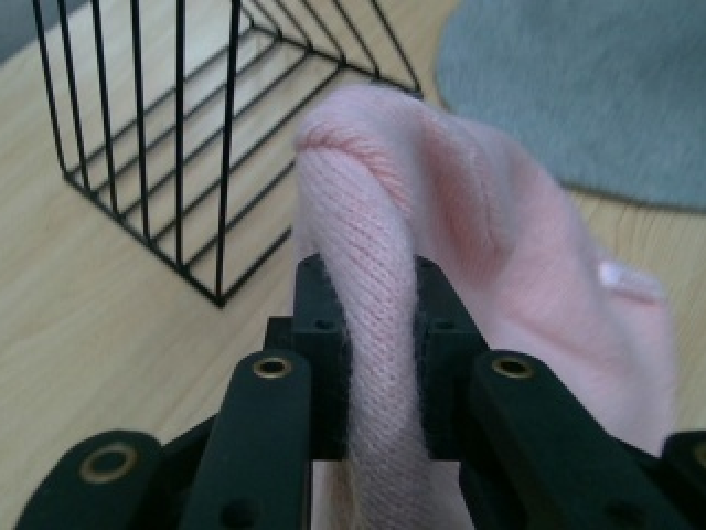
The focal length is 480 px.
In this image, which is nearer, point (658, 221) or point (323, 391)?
point (323, 391)

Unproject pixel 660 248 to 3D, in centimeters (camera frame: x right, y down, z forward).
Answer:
(15.4, -0.8, 25.3)

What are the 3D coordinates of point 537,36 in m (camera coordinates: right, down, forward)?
(0.124, -0.155, 0.333)

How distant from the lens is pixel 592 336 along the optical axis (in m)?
0.20

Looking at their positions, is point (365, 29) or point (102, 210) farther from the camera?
point (365, 29)

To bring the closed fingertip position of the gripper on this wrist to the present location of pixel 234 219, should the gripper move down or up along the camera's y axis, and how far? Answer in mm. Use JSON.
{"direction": "up", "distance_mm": 33}

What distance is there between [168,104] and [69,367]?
195mm

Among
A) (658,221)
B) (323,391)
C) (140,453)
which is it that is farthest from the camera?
(658,221)

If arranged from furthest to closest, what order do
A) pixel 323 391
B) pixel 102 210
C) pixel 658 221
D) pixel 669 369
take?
pixel 102 210
pixel 658 221
pixel 669 369
pixel 323 391

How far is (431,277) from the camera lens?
0.321ft

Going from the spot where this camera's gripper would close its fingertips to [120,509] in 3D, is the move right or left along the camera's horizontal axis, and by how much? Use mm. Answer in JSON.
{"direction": "left", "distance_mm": 26}

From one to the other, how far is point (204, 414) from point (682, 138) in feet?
0.98

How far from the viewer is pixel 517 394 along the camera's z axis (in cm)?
6.8

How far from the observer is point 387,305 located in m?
0.09

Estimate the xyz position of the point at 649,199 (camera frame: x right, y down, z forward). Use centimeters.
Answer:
(15.6, -3.4, 26.5)

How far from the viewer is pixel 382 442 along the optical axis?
81 mm

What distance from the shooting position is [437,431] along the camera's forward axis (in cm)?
8.3

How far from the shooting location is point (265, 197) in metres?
0.29

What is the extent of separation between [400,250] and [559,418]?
0.04 meters

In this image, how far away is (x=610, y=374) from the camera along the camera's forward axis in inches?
8.01

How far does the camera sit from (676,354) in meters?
0.22

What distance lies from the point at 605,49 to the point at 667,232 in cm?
14.1

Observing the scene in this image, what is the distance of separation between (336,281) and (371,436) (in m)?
0.03

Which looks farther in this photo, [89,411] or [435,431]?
[89,411]

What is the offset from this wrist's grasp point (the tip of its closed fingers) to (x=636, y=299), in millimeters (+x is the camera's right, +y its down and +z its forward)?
(127, 9, 115)

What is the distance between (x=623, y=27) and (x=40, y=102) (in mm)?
425

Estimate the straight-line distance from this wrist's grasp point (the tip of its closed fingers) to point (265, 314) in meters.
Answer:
0.14
